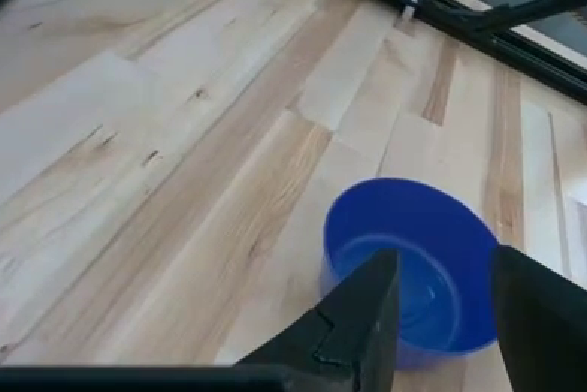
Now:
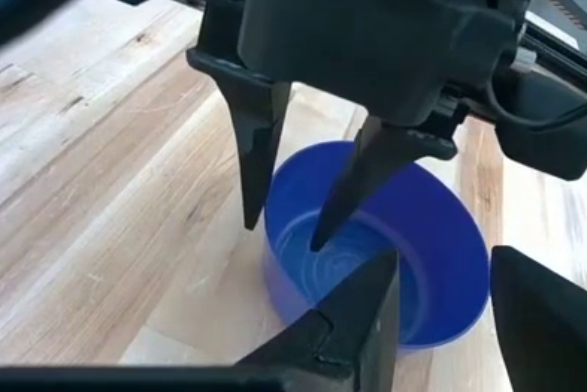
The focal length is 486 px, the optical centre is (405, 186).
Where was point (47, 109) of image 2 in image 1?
[131, 163]
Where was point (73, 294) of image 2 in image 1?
[166, 320]
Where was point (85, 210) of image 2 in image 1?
[169, 249]
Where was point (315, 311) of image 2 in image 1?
on the gripper
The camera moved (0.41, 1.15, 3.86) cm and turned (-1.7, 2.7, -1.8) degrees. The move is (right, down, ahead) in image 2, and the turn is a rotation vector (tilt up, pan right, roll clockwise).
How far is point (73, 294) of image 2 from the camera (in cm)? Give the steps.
Same point in image 1: (166, 320)
Lens distortion: small
Corrected for the turn = (166, 320) rotated by (1.7, -2.7, 1.8) degrees = (135, 300)
Disparity in x = 135 − 73 = 62 px
Pixels from centre = 135 − 405 = -270 px
Depth = (focal length × move right − pixels from centre × move ahead) ÷ disparity = (486 × 0.41 − (-270) × 3.86) ÷ 62 = (199.26 − (-1042.2)) ÷ 62 = 1241.46 ÷ 62 = 20.0 cm
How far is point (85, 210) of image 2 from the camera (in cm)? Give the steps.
Same point in image 1: (169, 249)
Lens distortion: small
Corrected for the turn = (169, 249) rotated by (1.7, -2.7, 1.8) degrees = (139, 228)
Disparity in x = 139 − 85 = 54 px
Pixels from centre = 139 − 405 = -266 px
Depth = (focal length × move right − pixels from centre × move ahead) ÷ disparity = (486 × 0.41 − (-266) × 3.86) ÷ 54 = (199.26 − (-1026.76)) ÷ 54 = 1226.02 ÷ 54 = 22.7 cm
